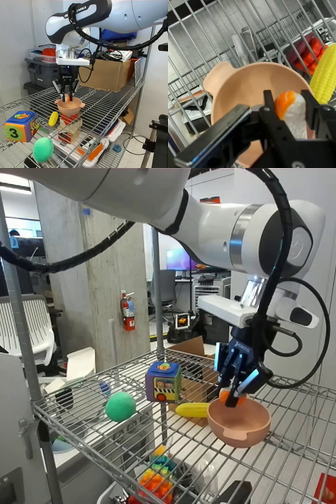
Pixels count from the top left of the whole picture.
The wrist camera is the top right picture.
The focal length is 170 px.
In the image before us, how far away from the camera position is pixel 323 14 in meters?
0.811

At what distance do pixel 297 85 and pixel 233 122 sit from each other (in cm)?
11.3

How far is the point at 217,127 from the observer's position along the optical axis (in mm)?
102

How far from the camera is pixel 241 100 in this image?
223mm

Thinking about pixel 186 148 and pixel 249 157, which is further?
pixel 249 157

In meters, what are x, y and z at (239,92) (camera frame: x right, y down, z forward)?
(-0.015, 0.011, 0.215)

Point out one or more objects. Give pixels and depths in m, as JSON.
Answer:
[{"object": "bowl", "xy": [239, 93], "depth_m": 0.216}]

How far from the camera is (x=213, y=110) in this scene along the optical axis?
0.185m

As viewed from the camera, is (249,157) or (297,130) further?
(249,157)

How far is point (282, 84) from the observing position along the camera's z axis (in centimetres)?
21.4

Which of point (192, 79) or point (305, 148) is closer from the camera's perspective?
point (305, 148)

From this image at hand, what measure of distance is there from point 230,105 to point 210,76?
4.7 cm

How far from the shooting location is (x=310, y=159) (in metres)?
0.078

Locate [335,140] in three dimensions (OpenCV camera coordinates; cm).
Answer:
(4.2, 2.9, 8.5)

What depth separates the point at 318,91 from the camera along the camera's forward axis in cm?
21.6

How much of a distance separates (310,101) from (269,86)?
8.5cm

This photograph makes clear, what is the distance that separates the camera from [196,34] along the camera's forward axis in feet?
2.736

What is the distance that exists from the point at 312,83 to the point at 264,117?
13.5 centimetres
